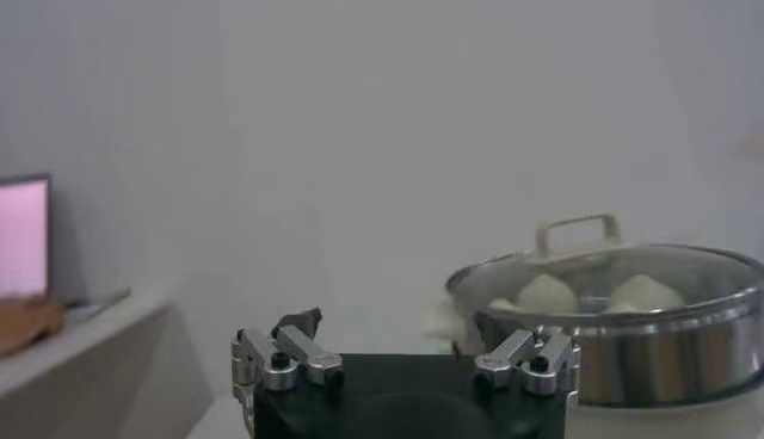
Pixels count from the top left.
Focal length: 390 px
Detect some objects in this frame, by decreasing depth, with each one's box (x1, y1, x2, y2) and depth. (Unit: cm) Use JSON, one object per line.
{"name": "monitor", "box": [0, 175, 50, 299], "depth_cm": 69.9}
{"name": "brown object", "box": [0, 299, 63, 357], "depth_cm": 50.6}
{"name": "glass pot lid", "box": [446, 215, 764, 315], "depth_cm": 48.3}
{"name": "white steamed bun", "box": [517, 274, 579, 314], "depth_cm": 47.2}
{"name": "stainless steel steamer pot", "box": [446, 215, 764, 408], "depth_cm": 29.2}

